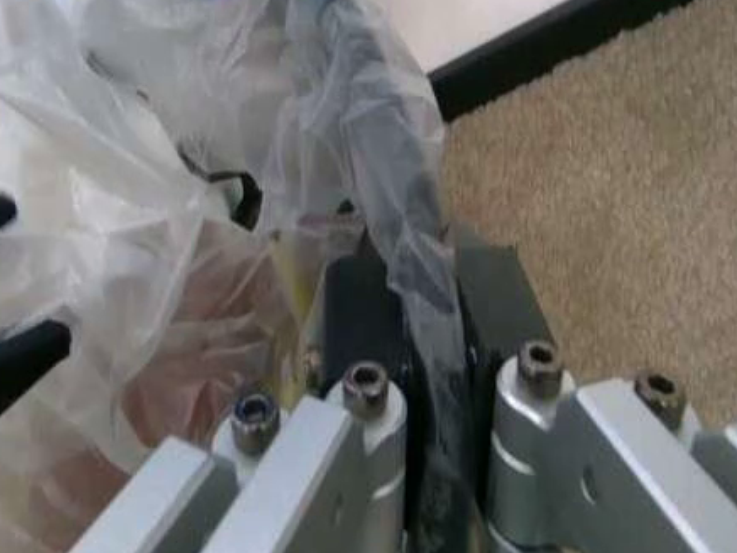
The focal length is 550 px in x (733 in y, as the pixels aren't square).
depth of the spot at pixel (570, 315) 42.7 centimetres
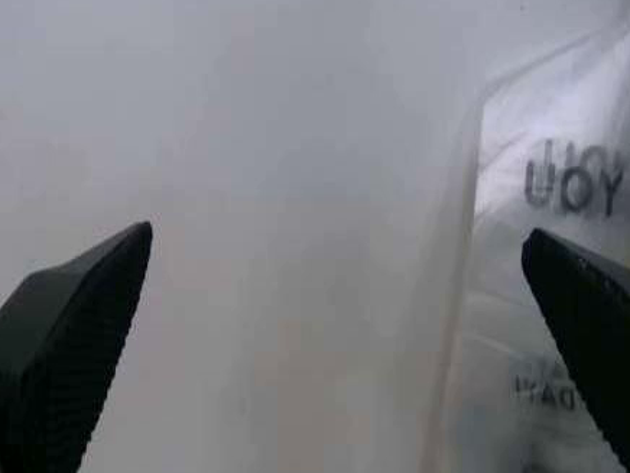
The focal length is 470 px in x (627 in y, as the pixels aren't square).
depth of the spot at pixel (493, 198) 43.2 centimetres
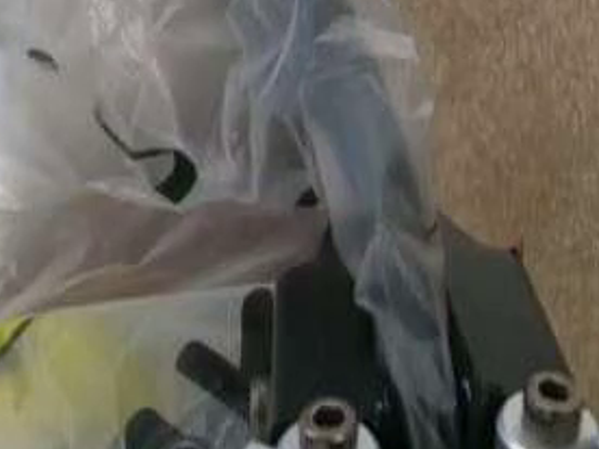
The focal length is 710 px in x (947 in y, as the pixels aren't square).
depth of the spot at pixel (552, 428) 8.3 centimetres
